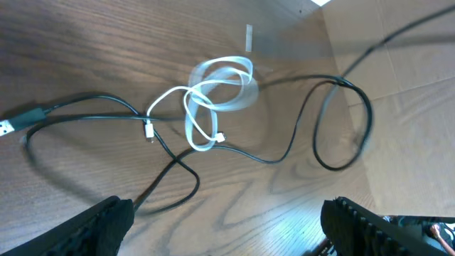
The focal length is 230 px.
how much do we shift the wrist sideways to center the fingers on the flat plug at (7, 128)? left 20.4 centimetres
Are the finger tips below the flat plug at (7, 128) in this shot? yes
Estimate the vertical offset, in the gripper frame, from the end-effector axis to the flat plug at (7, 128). down 2.1 centimetres
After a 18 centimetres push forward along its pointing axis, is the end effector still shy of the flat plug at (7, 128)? no
